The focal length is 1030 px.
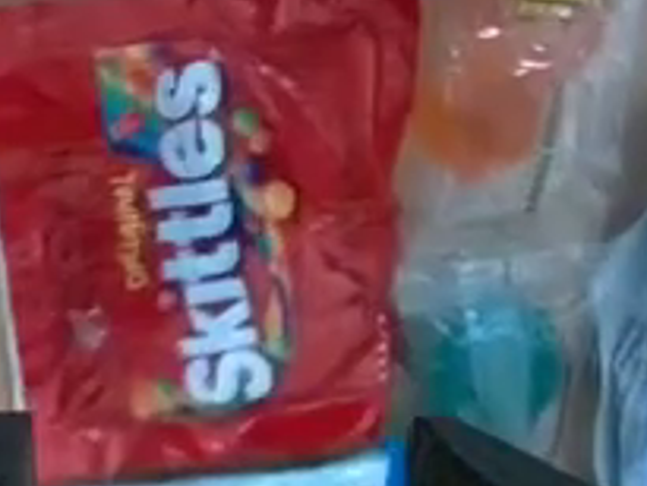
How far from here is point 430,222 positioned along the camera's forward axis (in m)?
0.181

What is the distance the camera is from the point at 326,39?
0.550 ft

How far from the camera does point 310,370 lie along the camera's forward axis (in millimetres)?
180

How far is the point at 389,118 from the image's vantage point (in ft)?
0.570

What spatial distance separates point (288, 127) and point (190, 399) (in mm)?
49

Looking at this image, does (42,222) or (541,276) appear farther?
(541,276)

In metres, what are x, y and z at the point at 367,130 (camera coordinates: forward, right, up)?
(0.173, 0.006, 0.018)

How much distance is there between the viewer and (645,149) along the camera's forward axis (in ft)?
0.625

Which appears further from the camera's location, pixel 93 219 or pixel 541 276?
pixel 541 276

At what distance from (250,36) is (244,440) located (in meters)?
0.069

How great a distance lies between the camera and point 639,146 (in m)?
0.190

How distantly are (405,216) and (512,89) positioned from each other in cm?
2.7

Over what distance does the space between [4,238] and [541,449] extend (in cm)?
10.3

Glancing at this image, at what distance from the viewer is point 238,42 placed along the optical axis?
16.5 cm

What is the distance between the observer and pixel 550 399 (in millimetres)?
191

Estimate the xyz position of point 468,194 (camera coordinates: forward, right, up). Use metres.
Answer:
(0.181, 0.023, 0.008)

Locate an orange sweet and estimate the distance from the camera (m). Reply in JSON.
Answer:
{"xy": [519, 36], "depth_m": 0.175}
